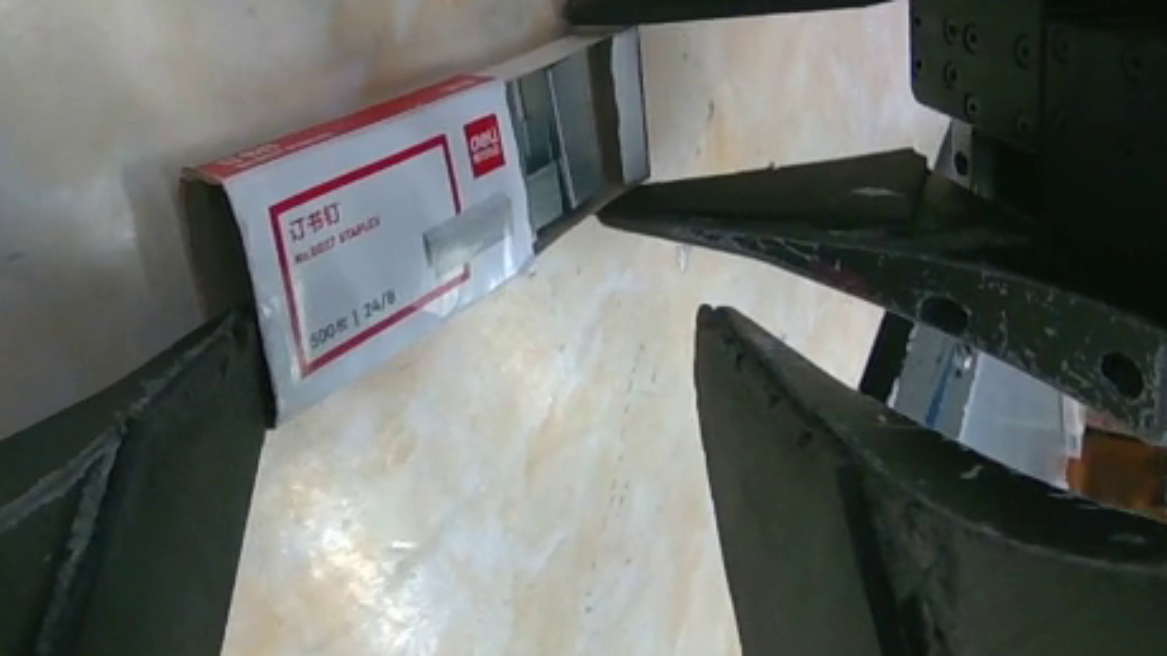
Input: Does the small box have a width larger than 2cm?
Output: yes
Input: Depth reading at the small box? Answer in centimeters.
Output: Somewhere near 15.6cm.
